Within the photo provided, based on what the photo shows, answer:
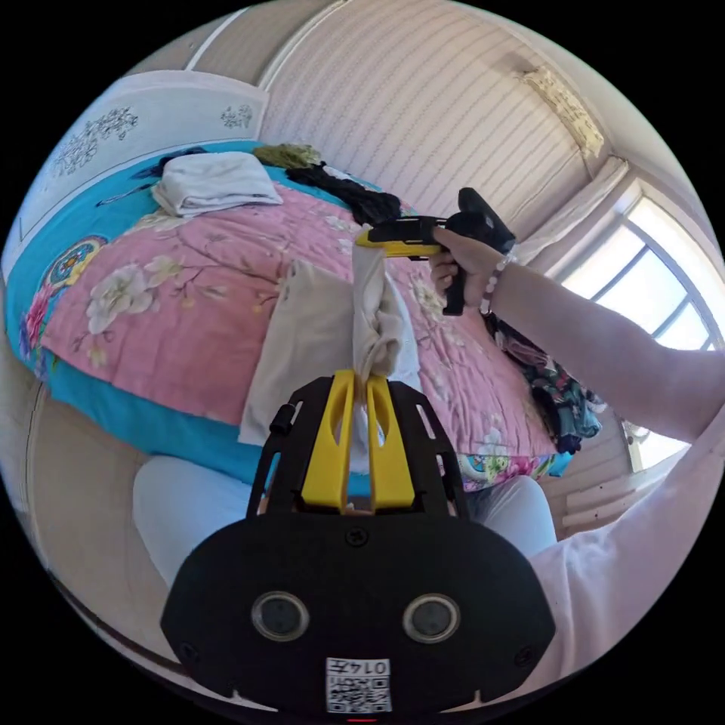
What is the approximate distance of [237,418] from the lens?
0.209m

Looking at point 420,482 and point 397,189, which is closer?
point 420,482

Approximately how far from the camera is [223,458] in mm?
200

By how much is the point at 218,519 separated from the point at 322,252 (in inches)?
20.35

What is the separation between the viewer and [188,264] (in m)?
0.241

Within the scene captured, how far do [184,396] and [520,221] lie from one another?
106.52 inches

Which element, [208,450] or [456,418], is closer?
[208,450]

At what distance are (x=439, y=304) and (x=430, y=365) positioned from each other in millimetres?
298

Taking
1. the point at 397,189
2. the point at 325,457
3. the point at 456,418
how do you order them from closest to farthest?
the point at 325,457 < the point at 456,418 < the point at 397,189

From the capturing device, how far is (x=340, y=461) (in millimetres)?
71

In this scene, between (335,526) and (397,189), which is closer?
(335,526)

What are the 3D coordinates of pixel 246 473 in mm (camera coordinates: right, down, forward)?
(-139, 123, 212)

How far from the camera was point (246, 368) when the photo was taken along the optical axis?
235mm

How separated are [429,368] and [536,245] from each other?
2201 mm

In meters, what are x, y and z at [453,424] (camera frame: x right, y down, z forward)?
(0.169, 0.102, 0.372)

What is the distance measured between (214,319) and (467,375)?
51.0 cm

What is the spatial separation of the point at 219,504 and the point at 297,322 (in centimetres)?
24.2

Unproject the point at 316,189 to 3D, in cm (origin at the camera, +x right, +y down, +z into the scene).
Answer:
(-20.5, -78.7, 71.7)

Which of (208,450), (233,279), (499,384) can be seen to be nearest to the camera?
(208,450)

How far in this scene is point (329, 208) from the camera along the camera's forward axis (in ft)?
2.020

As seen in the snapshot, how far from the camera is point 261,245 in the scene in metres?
0.344

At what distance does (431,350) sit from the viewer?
454mm

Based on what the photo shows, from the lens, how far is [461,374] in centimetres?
46.5
